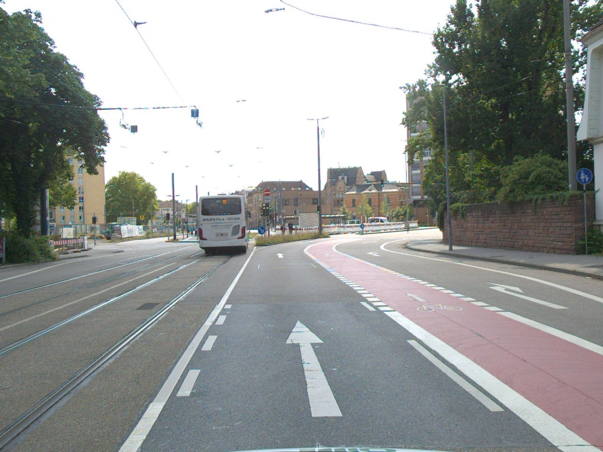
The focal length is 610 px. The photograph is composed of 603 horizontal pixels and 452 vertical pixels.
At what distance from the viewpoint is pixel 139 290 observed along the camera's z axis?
611 inches

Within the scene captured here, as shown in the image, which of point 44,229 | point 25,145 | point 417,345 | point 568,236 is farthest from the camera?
point 44,229

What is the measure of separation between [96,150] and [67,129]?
4.72 meters

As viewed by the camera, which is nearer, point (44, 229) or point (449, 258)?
point (449, 258)

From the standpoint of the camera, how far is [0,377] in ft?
21.7

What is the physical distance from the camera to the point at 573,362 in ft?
21.1

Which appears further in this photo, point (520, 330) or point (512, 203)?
point (512, 203)

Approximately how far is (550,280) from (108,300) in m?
10.8

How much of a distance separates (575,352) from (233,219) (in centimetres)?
2740

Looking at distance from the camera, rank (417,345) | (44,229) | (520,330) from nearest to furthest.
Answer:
1. (417,345)
2. (520,330)
3. (44,229)

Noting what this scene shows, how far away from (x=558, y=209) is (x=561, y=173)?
314 cm

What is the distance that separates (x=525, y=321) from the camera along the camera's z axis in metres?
9.06

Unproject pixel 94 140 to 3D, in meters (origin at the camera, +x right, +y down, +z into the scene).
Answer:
(-11.42, -4.52, 33.87)

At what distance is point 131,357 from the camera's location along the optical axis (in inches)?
288

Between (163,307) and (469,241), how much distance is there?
27.8m

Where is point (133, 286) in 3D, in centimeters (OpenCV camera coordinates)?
(-459, 158, 1674)

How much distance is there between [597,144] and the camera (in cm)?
2345

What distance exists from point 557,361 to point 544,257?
16.8m

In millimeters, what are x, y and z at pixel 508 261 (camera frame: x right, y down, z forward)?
(7898, 1291, 22978)

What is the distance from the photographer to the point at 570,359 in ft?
21.6

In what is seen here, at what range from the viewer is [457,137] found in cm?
3637

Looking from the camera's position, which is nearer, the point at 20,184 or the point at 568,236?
the point at 568,236

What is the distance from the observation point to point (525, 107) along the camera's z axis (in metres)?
34.8
